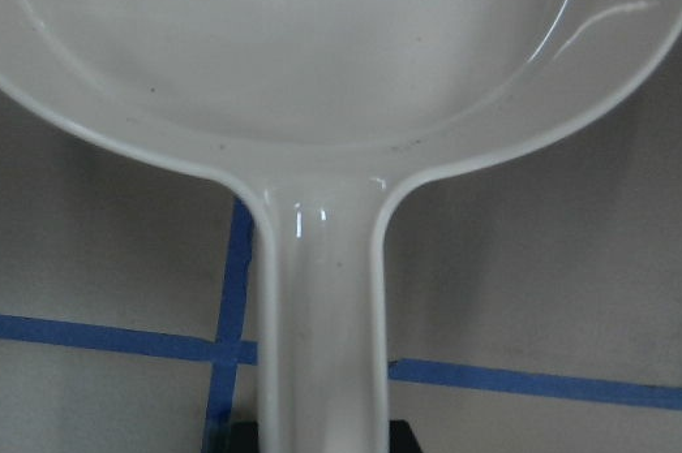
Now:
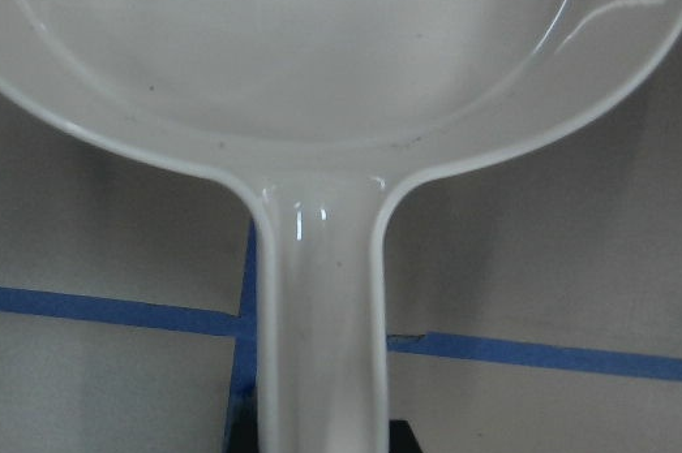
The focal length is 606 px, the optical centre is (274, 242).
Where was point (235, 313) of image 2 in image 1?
[212, 338]
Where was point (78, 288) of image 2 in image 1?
[58, 313]
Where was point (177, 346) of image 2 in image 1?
[155, 371]
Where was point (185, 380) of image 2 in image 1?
[163, 405]
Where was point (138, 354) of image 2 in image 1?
[116, 379]
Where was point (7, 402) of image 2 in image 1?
out of view
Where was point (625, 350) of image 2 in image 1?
[592, 377]
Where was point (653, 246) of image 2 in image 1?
[619, 276]
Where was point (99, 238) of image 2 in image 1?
[79, 265]
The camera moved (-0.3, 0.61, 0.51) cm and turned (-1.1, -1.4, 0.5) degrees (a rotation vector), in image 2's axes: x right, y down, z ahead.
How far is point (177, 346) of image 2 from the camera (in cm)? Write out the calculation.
Match in image 1: (155, 371)
Lens distortion: small
With the camera's turn undone = (155, 371) rotated by (1.1, 1.4, -0.5) degrees = (172, 359)
Disparity in y = 359 - 346 = 13 px
Pixels from centre = 359 - 242 = 117 px
Depth = (focal length · move down - pixels from centre · move ahead) / disparity = (606 · 0.61 - 117 · 0.51) / 13 = (369.66 - 59.67) / 13 = 309.99 / 13 = 23.8 cm
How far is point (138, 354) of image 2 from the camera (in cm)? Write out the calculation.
Match in image 1: (116, 379)
Lens distortion: small
With the camera's turn undone = (116, 379) rotated by (1.1, 1.4, -0.5) degrees = (133, 367)
Disparity in y = 367 - 354 = 13 px
Pixels from centre = 367 - 242 = 125 px
Depth = (focal length · move down - pixels from centre · move ahead) / disparity = (606 · 0.61 - 125 · 0.51) / 13 = (369.66 - 63.75) / 13 = 305.91 / 13 = 23.5 cm
